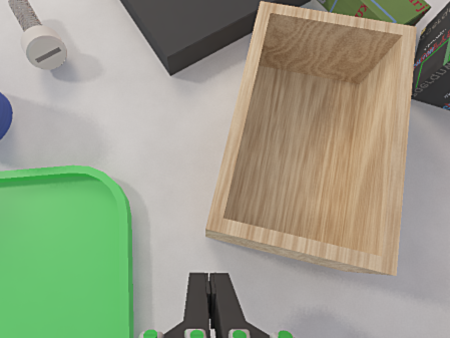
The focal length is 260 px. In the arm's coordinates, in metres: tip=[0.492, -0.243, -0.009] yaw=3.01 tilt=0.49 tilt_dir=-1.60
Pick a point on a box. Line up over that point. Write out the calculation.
Box: pixel (449, 56)
Going straight down, the gripper lands at: (207, 281)
Offset right in the image ≈ 0.155 m
Offset up in the image ≈ 0.143 m
Image right, in the arm's axes = (cos(yaw), sin(yaw)) = (cos(3.01), sin(3.01)) = (-0.991, 0.131)
Image up, in the arm's axes = (-sin(yaw), cos(yaw)) = (-0.131, -0.991)
Move = offset right × image right + offset up × image up = 0.155 × (-0.991, 0.131) + 0.143 × (-0.131, -0.991) = (-0.172, -0.121) m
Goal = tip + move = (0.492, -0.243) + (-0.172, -0.121) = (0.320, -0.364) m
Distance to move = √((-0.172)² + (-0.121)²) = 0.210 m
Lined up already (within 0.02 m)? 0.210 ≥ 0.02, so no
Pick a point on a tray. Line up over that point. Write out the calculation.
Tray: pixel (18, 320)
Going straight down, the gripper lands at: (207, 281)
Offset right in the image ≈ -0.126 m
Offset up in the image ≈ -0.026 m
Image right, in the arm's axes = (cos(yaw), sin(yaw)) = (cos(3.01), sin(3.01)) = (-0.991, 0.131)
Image up, in the arm's axes = (-sin(yaw), cos(yaw)) = (-0.131, -0.991)
Move = offset right × image right + offset up × image up = -0.126 × (-0.991, 0.131) + (-0.026) × (-0.131, -0.991) = (0.128, 0.009) m
Goal = tip + move = (0.492, -0.243) + (0.128, 0.009) = (0.620, -0.234) m
Distance to move = √(0.128² + 0.009²) = 0.128 m
Lined up already (within 0.02 m)? 0.128 ≥ 0.02, so no
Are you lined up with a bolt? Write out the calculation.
Bolt: pixel (37, 38)
Going straight down, the gripper lands at: (207, 281)
Offset right in the image ≈ -0.125 m
Offset up in the image ≈ 0.172 m
Image right, in the arm's axes = (cos(yaw), sin(yaw)) = (cos(3.01), sin(3.01)) = (-0.991, 0.131)
Image up, in the arm's axes = (-sin(yaw), cos(yaw)) = (-0.131, -0.991)
Move = offset right × image right + offset up × image up = -0.125 × (-0.991, 0.131) + 0.172 × (-0.131, -0.991) = (0.101, -0.187) m
Goal = tip + move = (0.492, -0.243) + (0.101, -0.187) = (0.593, -0.430) m
Distance to move = √(0.101² + (-0.187)²) = 0.213 m
Lined up (within 0.02 m)? 0.213 ≥ 0.02, so no
